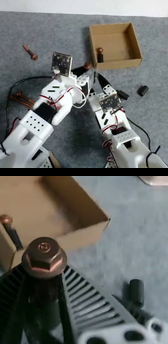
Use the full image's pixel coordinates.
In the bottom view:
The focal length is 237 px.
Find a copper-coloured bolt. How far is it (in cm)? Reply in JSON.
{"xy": [43, 254], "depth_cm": 10.8}
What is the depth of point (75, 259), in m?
0.33
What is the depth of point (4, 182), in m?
0.38
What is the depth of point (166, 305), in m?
0.32
